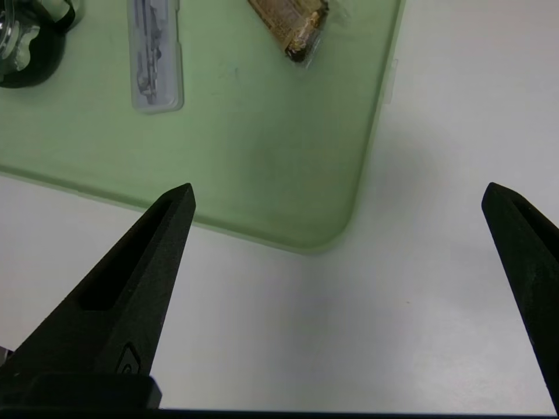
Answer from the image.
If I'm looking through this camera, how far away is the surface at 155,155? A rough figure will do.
Approx. 30 centimetres.
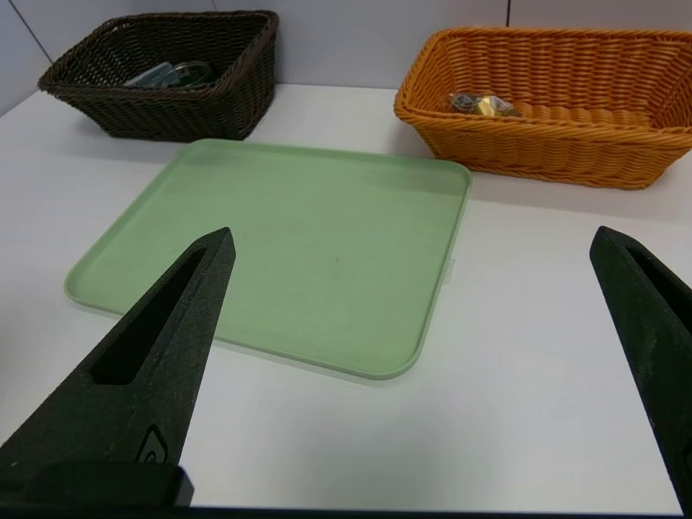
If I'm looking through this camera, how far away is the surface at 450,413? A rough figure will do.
Approx. 34 centimetres.
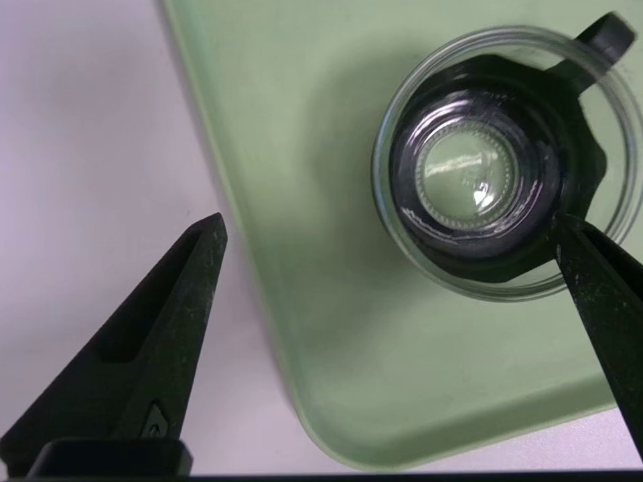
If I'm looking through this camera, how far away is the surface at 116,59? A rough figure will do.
Approx. 17 centimetres.
